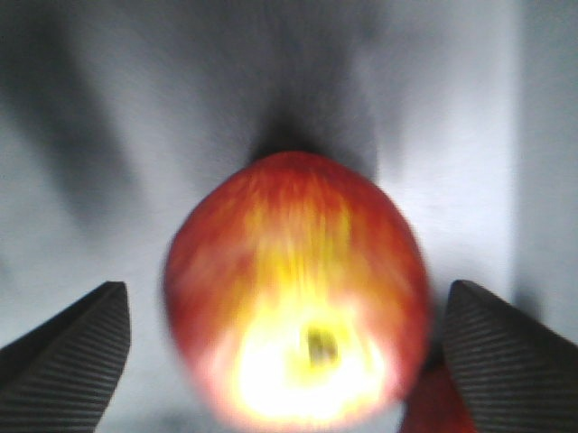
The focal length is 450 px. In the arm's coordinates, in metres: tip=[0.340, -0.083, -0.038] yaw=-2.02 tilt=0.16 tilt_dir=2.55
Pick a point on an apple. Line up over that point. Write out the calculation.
Apple: at (299, 271)
Going straight down, the gripper lands at: (288, 316)
Gap right in the picture ≈ 0.001 m
Gap up in the picture ≈ 0.026 m
Picture right, in the arm's axes = (cos(yaw), sin(yaw)) = (cos(-2.02), sin(-2.02)) = (-0.434, -0.901)
Picture up, in the arm's axes = (-sin(yaw), cos(yaw)) = (0.901, -0.434)
Move = gap right * picture right + gap up * picture up = 0.001 * (-0.434, -0.901) + 0.026 * (0.901, -0.434) = (0.023, -0.012) m
New position = tip + move = (0.340, -0.083) + (0.023, -0.012) = (0.363, -0.095) m
Length of the move = sqrt(0.023^2 + (-0.012)^2) = 0.026 m
Lined up to begin with (within 0.02 m)? 0.026 >= 0.02, so no
